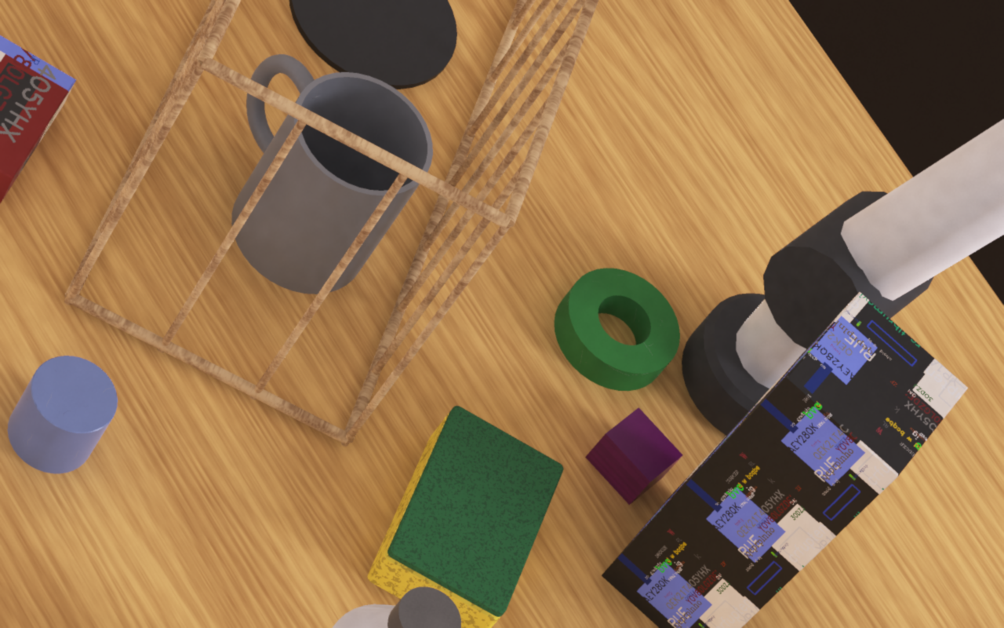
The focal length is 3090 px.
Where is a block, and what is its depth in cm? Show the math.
Position in the image: (634, 455)
Edge pixels: (607, 480), (660, 431)
Size in the image = √((660 − 607)² + (480 − 431)²) = 72 px
Actual size ≈ 3.8 cm
Distance from the camera = focal length × actual size ÷ size in the image = 3090 × 3.8 ÷ 72 = 163.1 cm
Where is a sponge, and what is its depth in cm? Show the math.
Position in the image: (467, 518)
Edge pixels: (405, 492), (531, 548)
Size in the image = √((531 − 405)² + (548 − 492)²) = 138 px
Actual size ≈ 6.9 cm
Distance from the camera = focal length × actual size ÷ size in the image = 3090 × 6.9 ÷ 138 = 154.5 cm
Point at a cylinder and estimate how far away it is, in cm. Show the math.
Position in the image: (62, 414)
Edge pixels: (33, 466), (92, 363)
Size in the image = √((92 − 33)² + (466 − 363)²) = 119 px
Actual size ≈ 5.8 cm
Distance from the camera = focal length × actual size ÷ size in the image = 3090 × 5.8 ÷ 119 = 150.6 cm
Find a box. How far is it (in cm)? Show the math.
Position in the image: (788, 475)
Edge pixels: (730, 431), (839, 532)
Size in the image = √((839 − 730)² + (532 − 431)²) = 149 px
Actual size ≈ 7.2 cm
Distance from the camera = focal length × actual size ÷ size in the image = 3090 × 7.2 ÷ 149 = 149.3 cm
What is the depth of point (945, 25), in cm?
223.1
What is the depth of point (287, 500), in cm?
155.6
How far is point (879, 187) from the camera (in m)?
1.851
